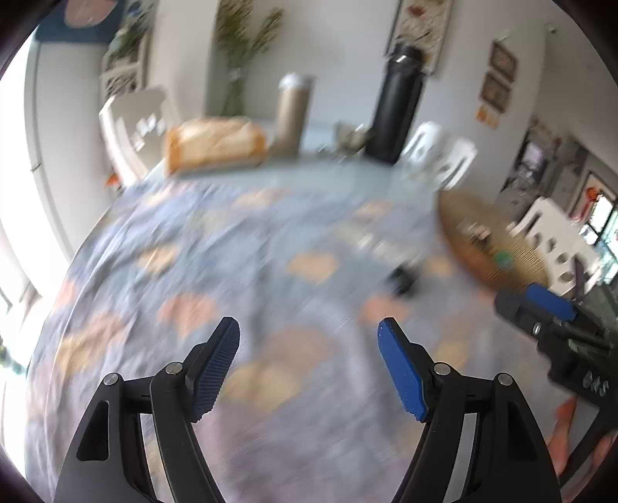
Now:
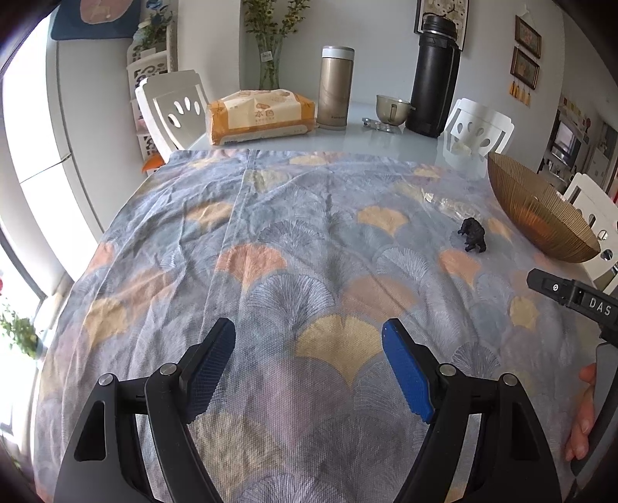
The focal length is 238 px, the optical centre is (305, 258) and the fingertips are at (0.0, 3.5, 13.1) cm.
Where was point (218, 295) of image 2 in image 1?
[161, 342]
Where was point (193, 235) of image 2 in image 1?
[142, 281]
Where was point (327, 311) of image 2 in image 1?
[245, 364]
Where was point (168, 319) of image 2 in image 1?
[123, 360]
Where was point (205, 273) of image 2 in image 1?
[151, 320]
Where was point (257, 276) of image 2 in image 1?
[193, 325]
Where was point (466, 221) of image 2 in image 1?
[399, 265]
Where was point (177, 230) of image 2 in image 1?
[128, 275]
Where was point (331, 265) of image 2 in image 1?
[256, 318]
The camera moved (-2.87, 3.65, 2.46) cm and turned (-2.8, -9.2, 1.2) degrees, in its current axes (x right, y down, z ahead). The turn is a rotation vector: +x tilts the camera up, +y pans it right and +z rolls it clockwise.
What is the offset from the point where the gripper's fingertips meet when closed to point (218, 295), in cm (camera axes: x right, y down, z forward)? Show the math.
Same point in image 1: (161, 342)
Lens distortion: too large to triangulate
Estimated depth ≈ 15.4 cm
Right of the camera ≈ -6.0 cm
Down from the camera ≈ 2.5 cm
From the fingertips = (right, down, depth) - fingertips = (-6.0, 2.5, 15.4) - (0.0, 3.5, 13.1) = (-6.0, -1.0, 2.3) cm
Between the fingers? no
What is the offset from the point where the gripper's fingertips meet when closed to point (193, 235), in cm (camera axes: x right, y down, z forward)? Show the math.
Same point in image 1: (142, 281)
Lens distortion: too large to triangulate
Estimated depth ≈ 19.6 cm
Right of the camera ≈ -10.1 cm
Down from the camera ≈ -2.0 cm
From the fingertips = (right, down, depth) - fingertips = (-10.1, -2.0, 19.6) - (0.0, 3.5, 13.1) = (-10.1, -5.5, 6.5) cm
Between the fingers? no
